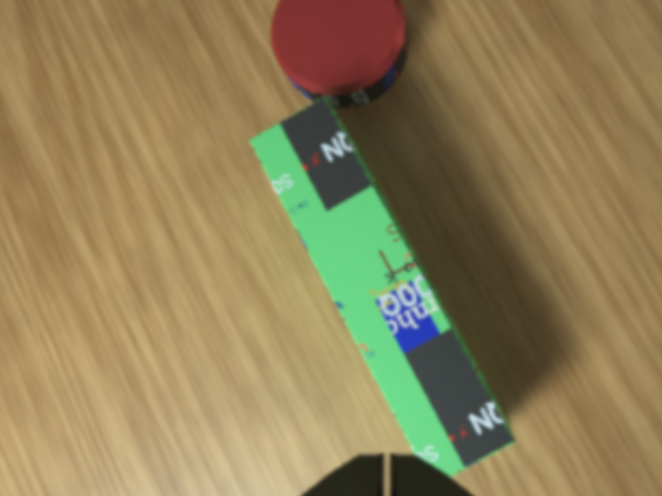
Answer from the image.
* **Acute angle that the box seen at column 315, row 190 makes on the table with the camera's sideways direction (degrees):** 62 degrees
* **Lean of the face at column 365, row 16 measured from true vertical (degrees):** 90 degrees
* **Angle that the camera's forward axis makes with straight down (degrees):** 14 degrees
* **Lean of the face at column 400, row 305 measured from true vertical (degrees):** 90 degrees
